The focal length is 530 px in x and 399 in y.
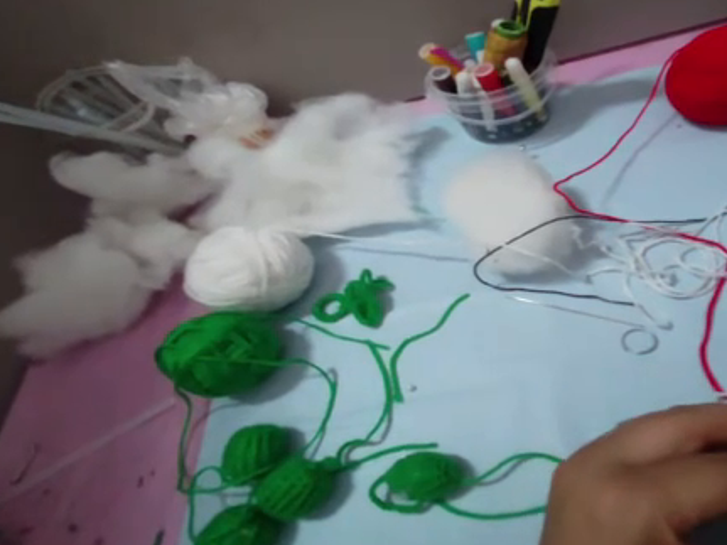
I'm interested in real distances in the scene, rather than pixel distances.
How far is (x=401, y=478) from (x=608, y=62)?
0.443m

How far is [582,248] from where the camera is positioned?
295 mm

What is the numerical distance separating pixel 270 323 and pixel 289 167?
15.3 centimetres

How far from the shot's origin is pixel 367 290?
355 millimetres

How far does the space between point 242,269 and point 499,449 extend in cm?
20.1

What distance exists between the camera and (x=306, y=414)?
0.339 meters

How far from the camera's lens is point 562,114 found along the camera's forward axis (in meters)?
0.394

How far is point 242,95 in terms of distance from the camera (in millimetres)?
443

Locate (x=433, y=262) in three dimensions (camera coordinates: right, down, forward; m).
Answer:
(0.050, -0.009, 0.368)

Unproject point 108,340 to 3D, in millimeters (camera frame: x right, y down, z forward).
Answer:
(-183, 65, 462)

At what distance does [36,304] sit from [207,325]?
148mm

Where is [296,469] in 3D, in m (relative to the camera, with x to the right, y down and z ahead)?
(-0.029, 0.129, 0.295)

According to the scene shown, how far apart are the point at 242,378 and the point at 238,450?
0.048 metres

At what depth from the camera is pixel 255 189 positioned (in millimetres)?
416

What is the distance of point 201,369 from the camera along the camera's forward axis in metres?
0.327

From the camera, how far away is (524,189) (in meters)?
0.308

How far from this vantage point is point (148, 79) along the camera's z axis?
1.414 ft
